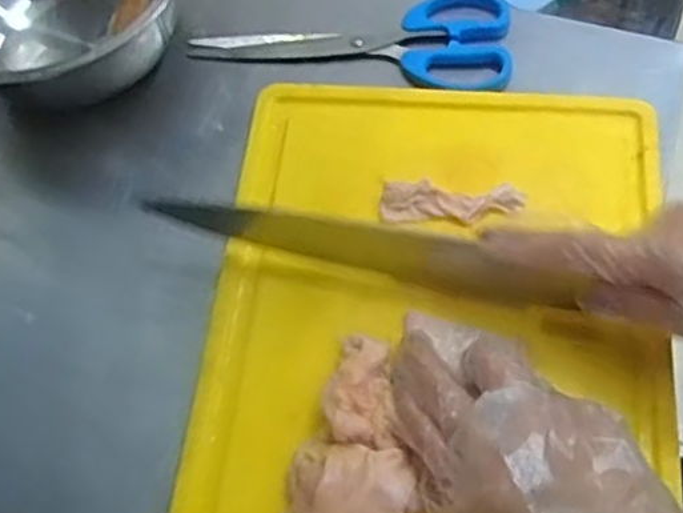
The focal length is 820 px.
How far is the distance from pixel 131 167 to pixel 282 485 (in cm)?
22.8

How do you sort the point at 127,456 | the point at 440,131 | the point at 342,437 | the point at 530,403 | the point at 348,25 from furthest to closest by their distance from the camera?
the point at 348,25 → the point at 440,131 → the point at 127,456 → the point at 342,437 → the point at 530,403

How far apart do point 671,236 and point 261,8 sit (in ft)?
1.09

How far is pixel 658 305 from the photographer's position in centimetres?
35.8

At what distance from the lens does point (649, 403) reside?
15.83 inches

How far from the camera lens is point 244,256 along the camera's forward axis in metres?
0.46

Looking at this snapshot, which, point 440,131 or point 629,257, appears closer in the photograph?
point 629,257

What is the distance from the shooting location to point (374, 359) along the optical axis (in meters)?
0.41

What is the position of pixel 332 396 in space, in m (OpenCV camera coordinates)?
(-0.003, 0.067, 0.400)

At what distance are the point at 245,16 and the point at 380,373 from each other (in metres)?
0.28

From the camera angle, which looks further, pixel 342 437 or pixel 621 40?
pixel 621 40

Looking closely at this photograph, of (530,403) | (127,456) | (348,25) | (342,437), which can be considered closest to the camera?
(530,403)

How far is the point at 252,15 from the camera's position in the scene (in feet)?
1.84

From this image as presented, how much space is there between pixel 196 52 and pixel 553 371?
1.024 feet

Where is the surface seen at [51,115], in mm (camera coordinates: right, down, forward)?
(-175, -87, 535)

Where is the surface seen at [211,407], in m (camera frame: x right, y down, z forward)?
(-0.065, 0.076, 0.437)

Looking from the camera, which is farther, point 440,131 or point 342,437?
point 440,131

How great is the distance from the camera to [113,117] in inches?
21.31

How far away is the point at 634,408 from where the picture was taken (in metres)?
0.40

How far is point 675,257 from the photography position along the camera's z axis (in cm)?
34.4

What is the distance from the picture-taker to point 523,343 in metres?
0.42

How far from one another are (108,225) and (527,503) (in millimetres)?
299

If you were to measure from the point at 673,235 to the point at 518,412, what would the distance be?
4.11 inches
